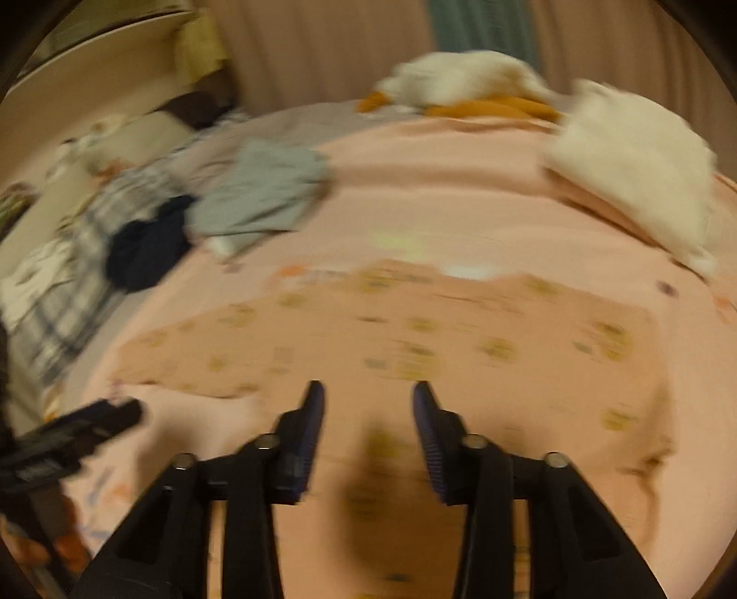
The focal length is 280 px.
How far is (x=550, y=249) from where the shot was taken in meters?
0.266

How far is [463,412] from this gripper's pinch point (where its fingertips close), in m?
0.084

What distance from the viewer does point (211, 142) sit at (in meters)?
0.636

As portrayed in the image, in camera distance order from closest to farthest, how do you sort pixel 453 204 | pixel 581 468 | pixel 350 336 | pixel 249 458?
pixel 249 458, pixel 581 468, pixel 350 336, pixel 453 204

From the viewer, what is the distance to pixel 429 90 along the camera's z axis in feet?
1.730

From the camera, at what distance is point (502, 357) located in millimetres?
198

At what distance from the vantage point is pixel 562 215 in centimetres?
30.7

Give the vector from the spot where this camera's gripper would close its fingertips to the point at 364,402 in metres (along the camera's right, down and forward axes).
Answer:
(-0.005, 0.027, 0.071)

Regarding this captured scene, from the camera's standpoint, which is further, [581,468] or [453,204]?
[453,204]

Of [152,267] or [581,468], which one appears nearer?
[581,468]

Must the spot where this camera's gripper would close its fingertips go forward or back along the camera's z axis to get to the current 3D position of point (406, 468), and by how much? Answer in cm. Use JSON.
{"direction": "forward", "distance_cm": 3.0}

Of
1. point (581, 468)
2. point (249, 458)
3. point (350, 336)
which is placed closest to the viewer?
point (249, 458)

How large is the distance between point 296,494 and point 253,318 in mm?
266

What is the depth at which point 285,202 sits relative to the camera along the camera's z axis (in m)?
0.445

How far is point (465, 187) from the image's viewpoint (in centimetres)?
38.8

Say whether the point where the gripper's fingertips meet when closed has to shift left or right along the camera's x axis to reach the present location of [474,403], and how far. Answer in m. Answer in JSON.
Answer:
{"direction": "right", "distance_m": 0.071}

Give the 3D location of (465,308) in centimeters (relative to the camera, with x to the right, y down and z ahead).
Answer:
(8.6, -0.5, 24.1)

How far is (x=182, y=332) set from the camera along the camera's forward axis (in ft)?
1.049

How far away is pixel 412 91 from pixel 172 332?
31.66 inches

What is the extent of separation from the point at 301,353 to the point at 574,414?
0.754ft

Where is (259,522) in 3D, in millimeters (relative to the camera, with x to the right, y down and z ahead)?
(-25, 47, 48)

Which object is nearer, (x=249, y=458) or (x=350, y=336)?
(x=249, y=458)

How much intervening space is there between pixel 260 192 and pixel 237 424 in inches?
16.16

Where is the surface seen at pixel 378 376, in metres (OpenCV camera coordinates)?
(0.008, 0.047, 0.213)

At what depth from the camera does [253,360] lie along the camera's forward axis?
0.846 feet

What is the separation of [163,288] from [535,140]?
706 mm

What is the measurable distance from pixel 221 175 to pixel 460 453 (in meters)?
0.850
